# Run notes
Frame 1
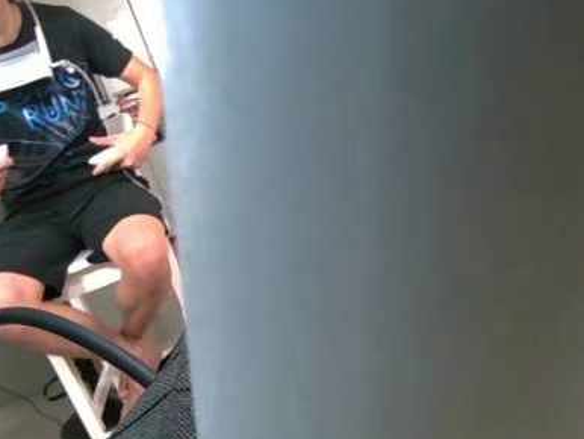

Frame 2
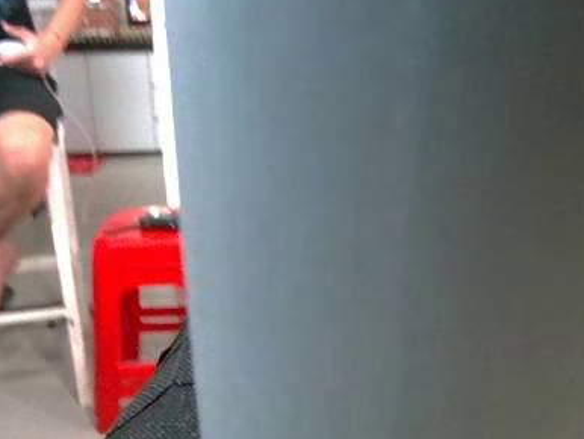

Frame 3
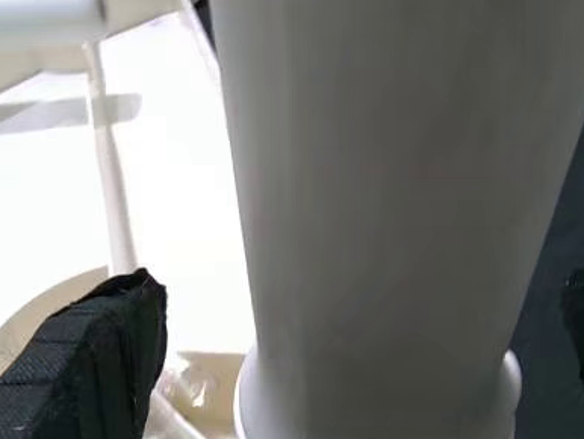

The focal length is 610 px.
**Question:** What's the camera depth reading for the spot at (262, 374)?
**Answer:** 8.4 centimetres

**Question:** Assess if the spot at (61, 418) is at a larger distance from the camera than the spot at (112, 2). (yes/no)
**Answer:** no

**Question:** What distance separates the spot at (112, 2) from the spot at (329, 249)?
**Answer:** 28.2 centimetres

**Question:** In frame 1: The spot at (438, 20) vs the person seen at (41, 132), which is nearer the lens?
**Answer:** the spot at (438, 20)

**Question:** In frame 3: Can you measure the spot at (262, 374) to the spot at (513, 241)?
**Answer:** 4.1 centimetres

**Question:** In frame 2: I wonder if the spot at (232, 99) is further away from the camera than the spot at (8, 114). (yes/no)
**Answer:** no

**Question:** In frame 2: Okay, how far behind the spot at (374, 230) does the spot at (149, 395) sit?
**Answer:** 3.0 centimetres

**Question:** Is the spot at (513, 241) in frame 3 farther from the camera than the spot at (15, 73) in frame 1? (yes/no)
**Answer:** no

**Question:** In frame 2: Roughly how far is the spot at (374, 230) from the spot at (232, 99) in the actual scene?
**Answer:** 1.4 centimetres

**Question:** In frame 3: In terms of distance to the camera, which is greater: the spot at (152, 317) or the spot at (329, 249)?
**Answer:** the spot at (152, 317)

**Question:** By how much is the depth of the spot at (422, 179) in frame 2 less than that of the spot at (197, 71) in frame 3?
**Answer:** 23.4 centimetres

